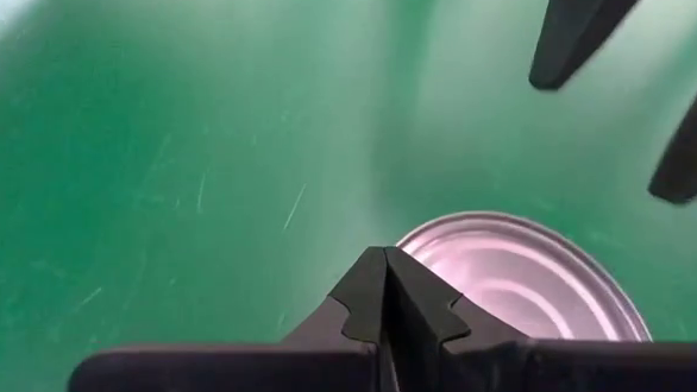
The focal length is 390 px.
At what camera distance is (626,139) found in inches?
7.11

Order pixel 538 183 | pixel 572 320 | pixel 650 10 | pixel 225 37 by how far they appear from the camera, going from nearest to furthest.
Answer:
pixel 572 320
pixel 538 183
pixel 225 37
pixel 650 10

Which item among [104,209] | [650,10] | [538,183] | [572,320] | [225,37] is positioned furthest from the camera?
[650,10]

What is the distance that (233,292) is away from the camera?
12.6cm

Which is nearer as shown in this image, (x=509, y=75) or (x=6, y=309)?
(x=6, y=309)

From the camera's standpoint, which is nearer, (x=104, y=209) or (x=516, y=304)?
(x=516, y=304)

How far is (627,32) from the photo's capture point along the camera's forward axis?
22.5cm

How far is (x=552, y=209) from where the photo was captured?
153 millimetres

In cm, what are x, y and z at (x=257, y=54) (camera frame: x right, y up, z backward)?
(-4.4, 6.8, -18.4)

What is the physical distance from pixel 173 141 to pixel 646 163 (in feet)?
0.682

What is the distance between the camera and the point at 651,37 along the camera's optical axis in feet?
0.742

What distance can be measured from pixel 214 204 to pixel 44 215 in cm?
5.8

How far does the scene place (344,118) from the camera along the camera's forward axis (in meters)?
0.170

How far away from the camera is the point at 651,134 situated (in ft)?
0.603

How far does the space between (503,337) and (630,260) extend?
4.91 inches

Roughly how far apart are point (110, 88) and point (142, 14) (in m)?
0.051

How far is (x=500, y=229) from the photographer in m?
0.121

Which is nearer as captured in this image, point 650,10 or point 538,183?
point 538,183

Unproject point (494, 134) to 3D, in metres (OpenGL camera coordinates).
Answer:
(0.066, 0.028, -0.173)

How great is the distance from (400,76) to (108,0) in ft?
0.497

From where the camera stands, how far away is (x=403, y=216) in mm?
147

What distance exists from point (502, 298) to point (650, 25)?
22.7cm

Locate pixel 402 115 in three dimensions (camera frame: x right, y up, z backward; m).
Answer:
(0.024, 0.036, -0.173)
